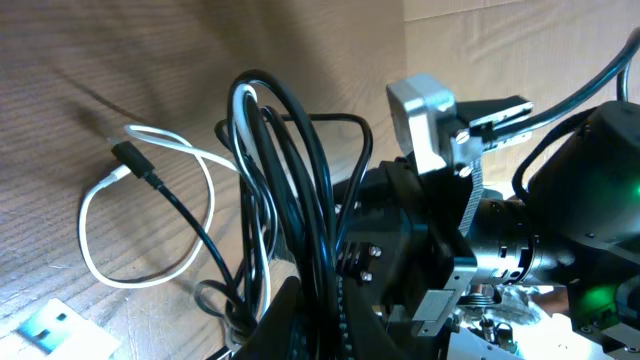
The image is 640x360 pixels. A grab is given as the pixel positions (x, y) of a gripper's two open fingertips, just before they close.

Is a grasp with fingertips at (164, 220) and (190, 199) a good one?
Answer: Yes

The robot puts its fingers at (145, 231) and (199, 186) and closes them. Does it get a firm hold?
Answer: Yes

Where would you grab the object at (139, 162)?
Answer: [[157, 220], [188, 191]]

